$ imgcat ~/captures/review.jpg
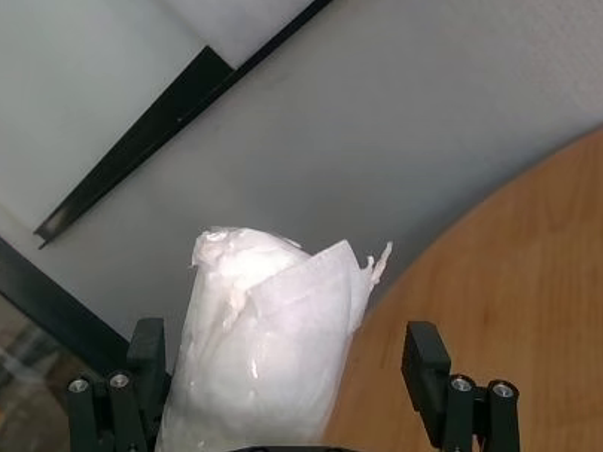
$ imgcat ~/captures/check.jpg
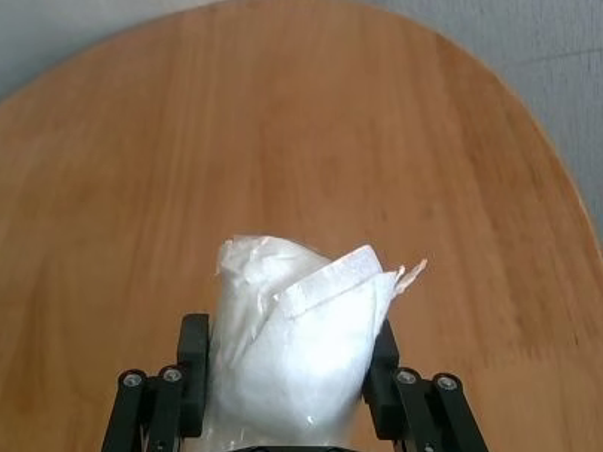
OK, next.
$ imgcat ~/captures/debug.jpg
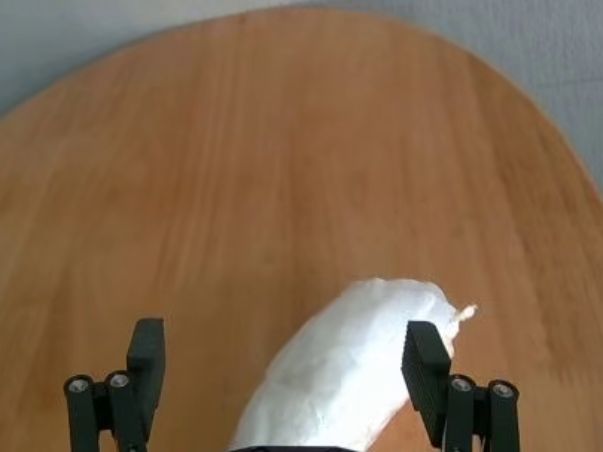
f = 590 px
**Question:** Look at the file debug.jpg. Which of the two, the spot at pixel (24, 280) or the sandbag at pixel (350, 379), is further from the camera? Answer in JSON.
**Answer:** {"answer": "spot at pixel (24, 280)"}

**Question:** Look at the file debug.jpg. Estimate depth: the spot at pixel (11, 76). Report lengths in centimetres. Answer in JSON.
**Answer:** {"answer_cm": 65.3}

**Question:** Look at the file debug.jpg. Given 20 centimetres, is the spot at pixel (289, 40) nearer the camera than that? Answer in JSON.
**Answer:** {"answer": false}

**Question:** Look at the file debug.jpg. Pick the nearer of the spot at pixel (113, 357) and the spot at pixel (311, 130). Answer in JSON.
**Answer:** {"answer": "spot at pixel (113, 357)"}

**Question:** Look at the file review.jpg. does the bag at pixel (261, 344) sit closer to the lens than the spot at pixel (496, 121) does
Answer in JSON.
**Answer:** {"answer": true}

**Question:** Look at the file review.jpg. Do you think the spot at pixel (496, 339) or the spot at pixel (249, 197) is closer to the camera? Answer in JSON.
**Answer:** {"answer": "spot at pixel (496, 339)"}

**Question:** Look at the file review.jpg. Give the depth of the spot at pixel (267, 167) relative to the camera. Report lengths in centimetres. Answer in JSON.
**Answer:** {"answer_cm": 86.0}

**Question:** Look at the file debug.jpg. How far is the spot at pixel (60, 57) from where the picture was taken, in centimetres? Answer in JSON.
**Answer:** {"answer_cm": 60.3}

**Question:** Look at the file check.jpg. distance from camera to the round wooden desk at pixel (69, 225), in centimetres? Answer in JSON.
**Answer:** {"answer_cm": 38.5}

